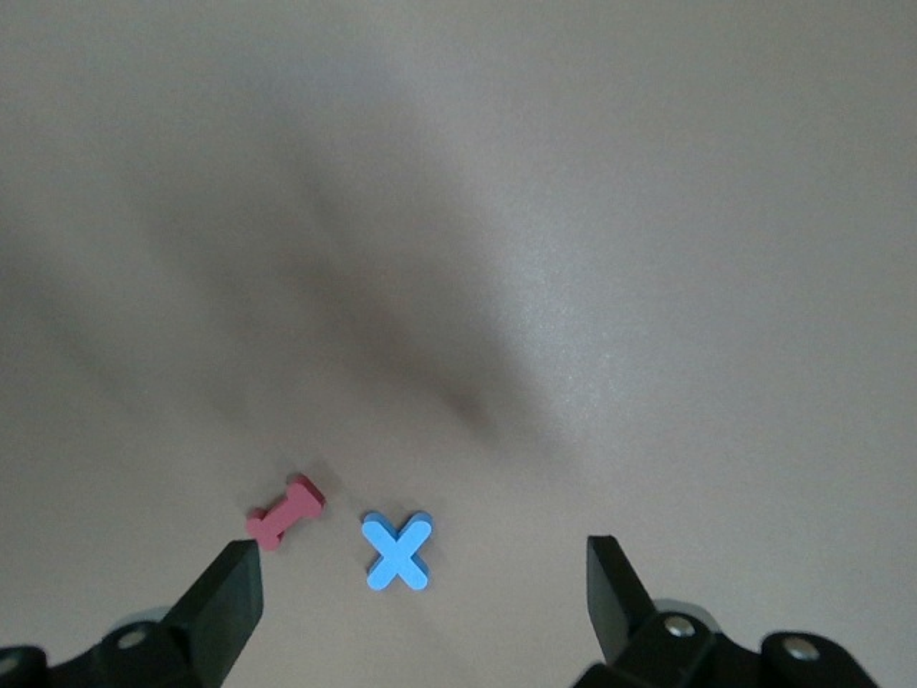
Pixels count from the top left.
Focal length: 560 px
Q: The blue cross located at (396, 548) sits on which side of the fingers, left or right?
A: Left
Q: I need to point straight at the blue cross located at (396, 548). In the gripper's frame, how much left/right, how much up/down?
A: Left 1.6 centimetres, then down 3.2 centimetres
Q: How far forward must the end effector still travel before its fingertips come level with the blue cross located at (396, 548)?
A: 6.4 centimetres
